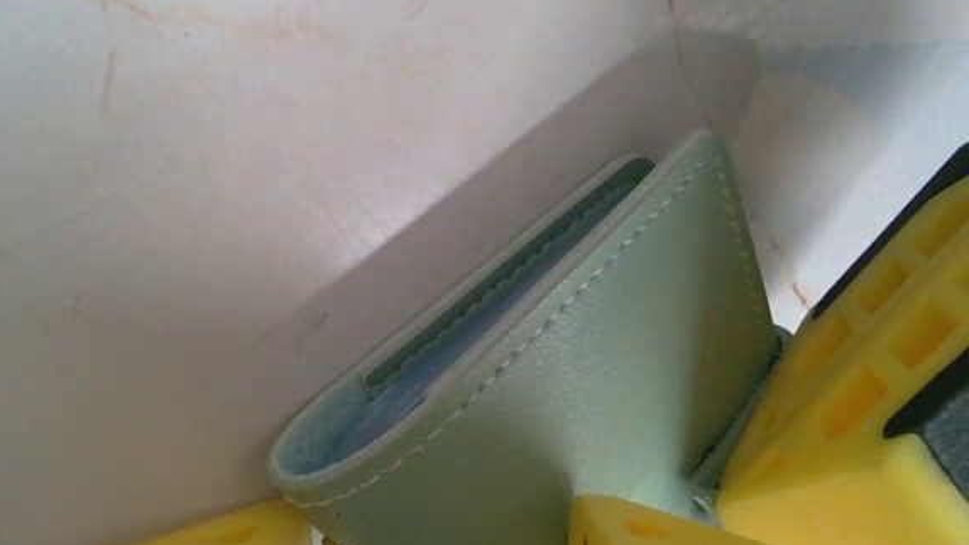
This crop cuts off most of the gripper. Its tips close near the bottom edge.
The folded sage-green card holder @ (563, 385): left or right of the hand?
Right
